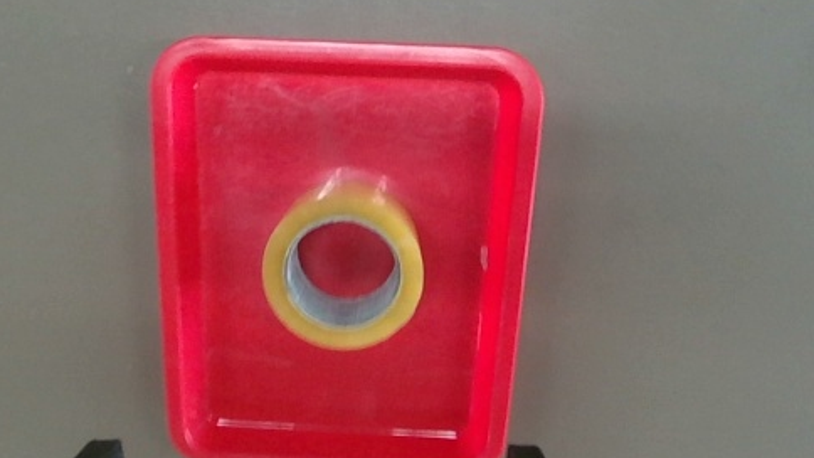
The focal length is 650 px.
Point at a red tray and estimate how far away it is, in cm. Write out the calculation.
Pixel: (264, 123)
Opposite edges: (160, 252), (523, 265)
Size in the image = sqrt((523 - 160)**2 + (265 - 252)**2) = 363 px
Actual size ~ 26.4 cm
Depth = focal length * actual size / size in the image = 650 * 26.4 / 363 = 47.3 cm
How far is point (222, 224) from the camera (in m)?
0.495
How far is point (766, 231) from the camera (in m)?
0.481
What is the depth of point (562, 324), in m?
0.507
